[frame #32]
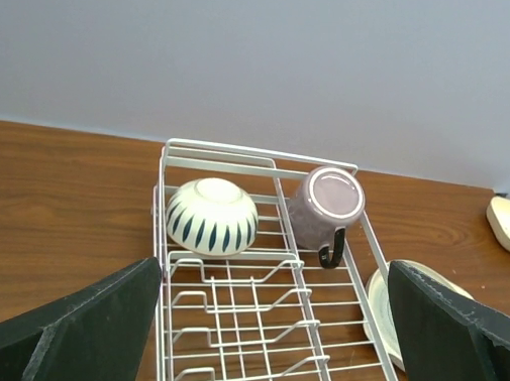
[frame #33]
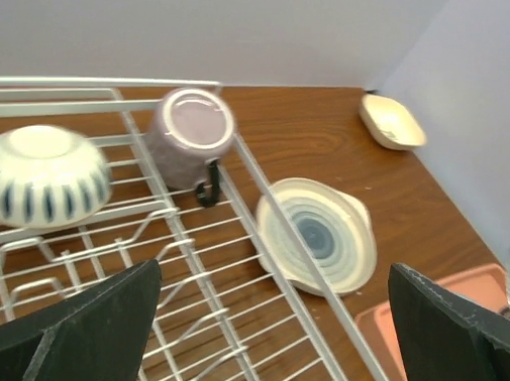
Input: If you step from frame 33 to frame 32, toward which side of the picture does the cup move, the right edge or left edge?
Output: right edge
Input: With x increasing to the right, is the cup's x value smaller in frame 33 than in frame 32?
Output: yes
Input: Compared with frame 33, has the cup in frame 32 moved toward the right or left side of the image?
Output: right
